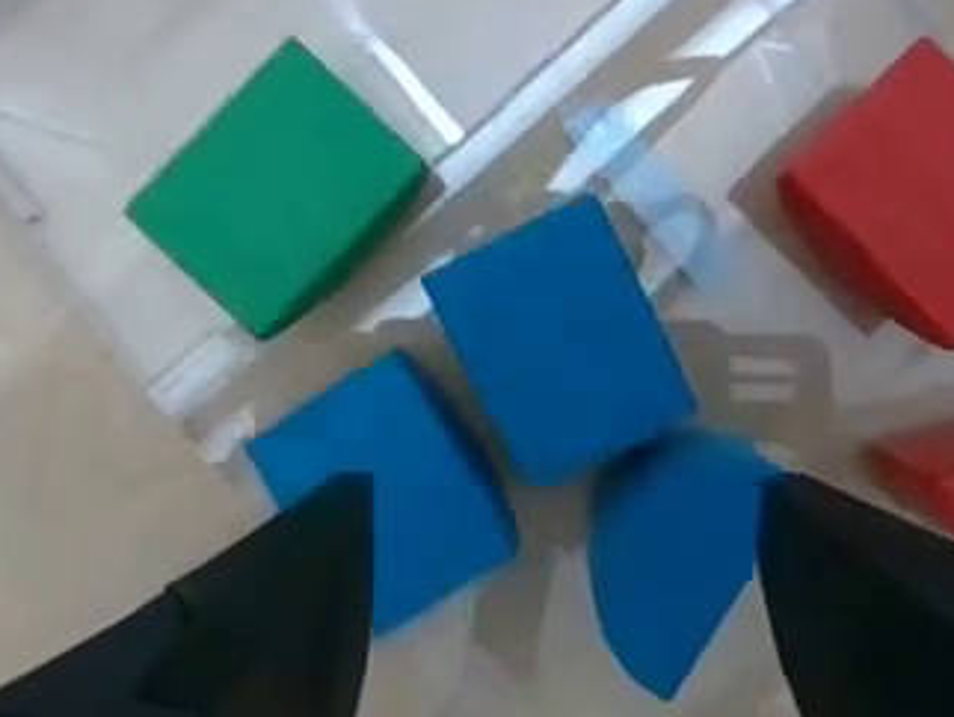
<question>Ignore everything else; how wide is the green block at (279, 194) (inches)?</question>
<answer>1.6 inches</answer>
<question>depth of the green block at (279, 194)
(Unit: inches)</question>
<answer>6.0 inches</answer>
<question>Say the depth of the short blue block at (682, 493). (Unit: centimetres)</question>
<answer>14.1 centimetres</answer>
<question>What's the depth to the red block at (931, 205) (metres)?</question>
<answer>0.147 metres</answer>
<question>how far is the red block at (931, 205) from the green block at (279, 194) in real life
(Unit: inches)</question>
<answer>4.0 inches</answer>
